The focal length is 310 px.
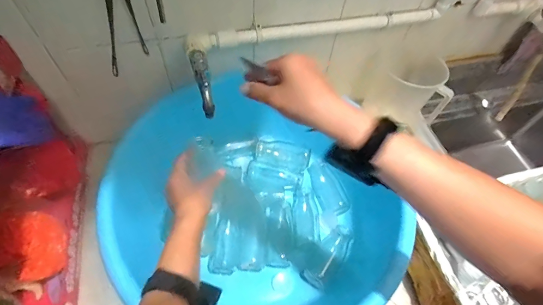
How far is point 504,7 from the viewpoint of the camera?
842 millimetres

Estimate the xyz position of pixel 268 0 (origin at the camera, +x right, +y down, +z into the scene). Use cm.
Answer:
(-0.6, -31.5, 64.2)

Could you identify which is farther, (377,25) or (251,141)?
(251,141)

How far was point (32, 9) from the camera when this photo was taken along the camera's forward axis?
53.4 centimetres

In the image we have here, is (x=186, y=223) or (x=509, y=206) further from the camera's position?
(x=186, y=223)

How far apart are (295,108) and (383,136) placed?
96 millimetres

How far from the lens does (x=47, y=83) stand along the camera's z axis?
650 mm

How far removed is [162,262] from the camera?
14.86 inches

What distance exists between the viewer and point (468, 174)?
30.1 cm

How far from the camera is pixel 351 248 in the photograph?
0.705m

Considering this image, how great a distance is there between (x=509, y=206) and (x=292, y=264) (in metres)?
0.478

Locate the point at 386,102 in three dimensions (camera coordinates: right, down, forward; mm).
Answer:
(327, -142, 877)

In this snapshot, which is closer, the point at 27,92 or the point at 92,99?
the point at 27,92

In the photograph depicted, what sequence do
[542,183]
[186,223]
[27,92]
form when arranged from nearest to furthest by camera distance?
1. [186,223]
2. [27,92]
3. [542,183]

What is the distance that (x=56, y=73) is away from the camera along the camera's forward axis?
644 mm

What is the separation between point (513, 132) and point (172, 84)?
49.78 inches

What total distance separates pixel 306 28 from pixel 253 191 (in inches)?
15.69

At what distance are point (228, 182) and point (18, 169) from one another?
426 mm

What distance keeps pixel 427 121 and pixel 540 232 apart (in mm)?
676

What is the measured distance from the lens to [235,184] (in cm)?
76.0

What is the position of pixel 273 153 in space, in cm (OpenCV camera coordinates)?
(0.7, 0.4, 82.0)

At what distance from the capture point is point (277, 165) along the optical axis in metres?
0.809

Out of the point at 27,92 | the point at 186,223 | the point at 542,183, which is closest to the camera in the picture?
the point at 186,223
